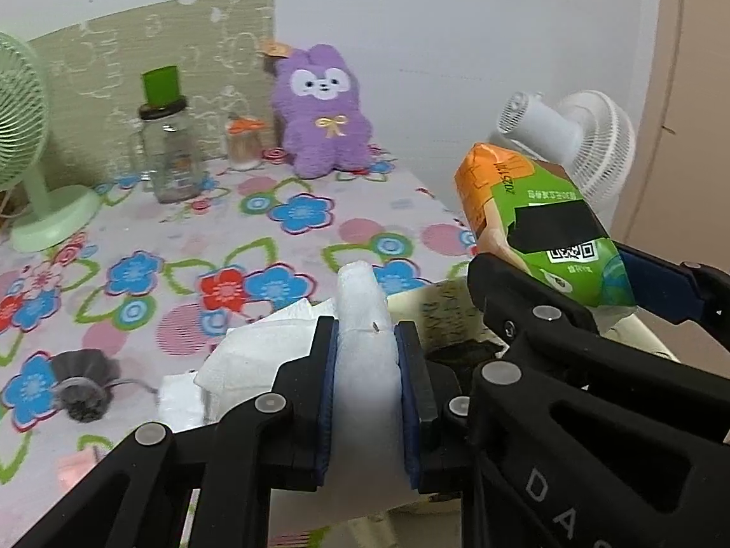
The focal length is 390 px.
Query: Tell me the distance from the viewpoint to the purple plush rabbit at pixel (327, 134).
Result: 0.546 m
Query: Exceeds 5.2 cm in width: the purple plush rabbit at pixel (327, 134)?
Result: Yep
